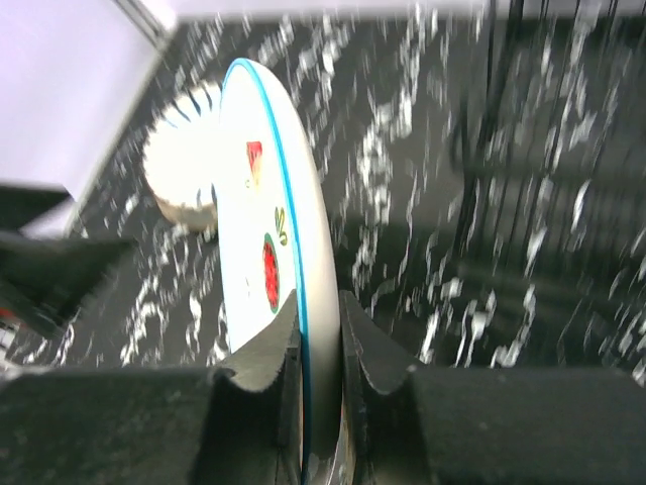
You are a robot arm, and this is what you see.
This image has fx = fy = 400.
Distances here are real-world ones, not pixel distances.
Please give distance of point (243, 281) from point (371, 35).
0.519 m
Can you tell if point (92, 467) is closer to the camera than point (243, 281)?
yes
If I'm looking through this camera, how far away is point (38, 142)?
0.694 m
